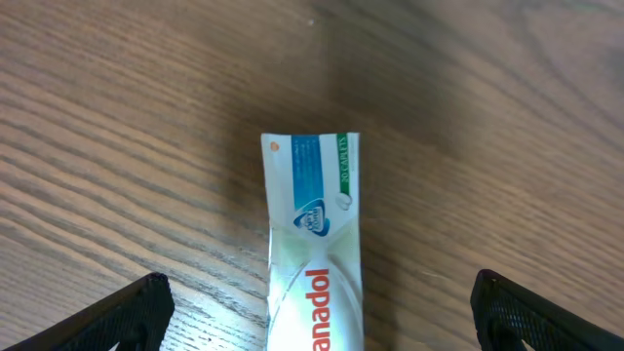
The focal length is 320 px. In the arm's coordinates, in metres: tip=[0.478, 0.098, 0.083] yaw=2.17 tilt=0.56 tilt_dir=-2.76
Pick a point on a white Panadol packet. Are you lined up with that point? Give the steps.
White Panadol packet: at (310, 161)
Where the gripper would land: (297, 257)
Offset right in the picture ≈ 0.006 m
Offset up in the picture ≈ 0.046 m
Picture right, in the arm's axes = (cos(yaw), sin(yaw)) = (cos(2.17), sin(2.17)) = (-0.564, 0.826)
Picture up, in the arm's axes = (-sin(yaw), cos(yaw)) = (-0.826, -0.564)
Move = offset right × picture right + offset up × picture up = 0.006 × (-0.564, 0.826) + 0.046 × (-0.826, -0.564) = (-0.041, -0.021) m
New position = tip + move = (0.478, 0.098) + (-0.041, -0.021) = (0.437, 0.077) m
Distance to move = √((-0.041)² + (-0.021)²) = 0.046 m
Lined up (within 0.02 m)? 0.046 ≥ 0.02, so no
